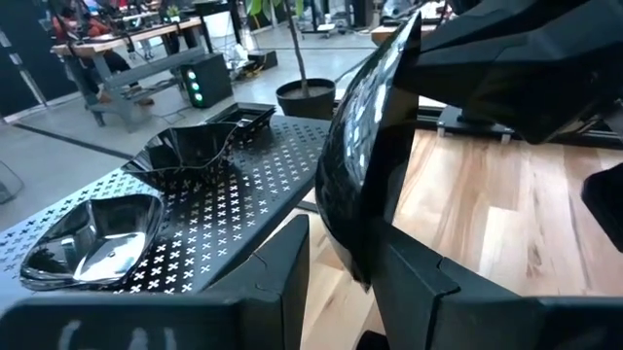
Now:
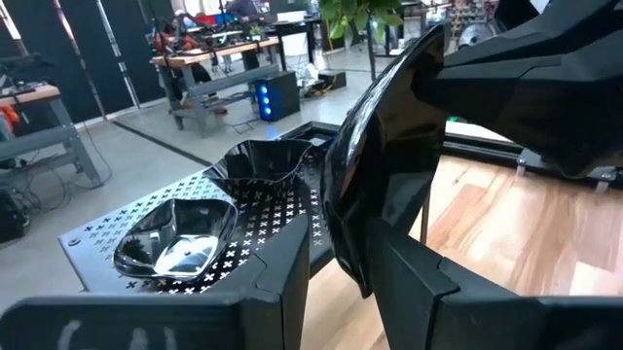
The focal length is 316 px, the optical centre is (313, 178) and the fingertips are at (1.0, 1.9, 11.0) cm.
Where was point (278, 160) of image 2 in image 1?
[205, 146]
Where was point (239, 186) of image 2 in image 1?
[165, 177]
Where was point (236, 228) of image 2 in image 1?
[164, 221]
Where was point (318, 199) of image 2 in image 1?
[251, 181]
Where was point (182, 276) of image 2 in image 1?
[108, 280]
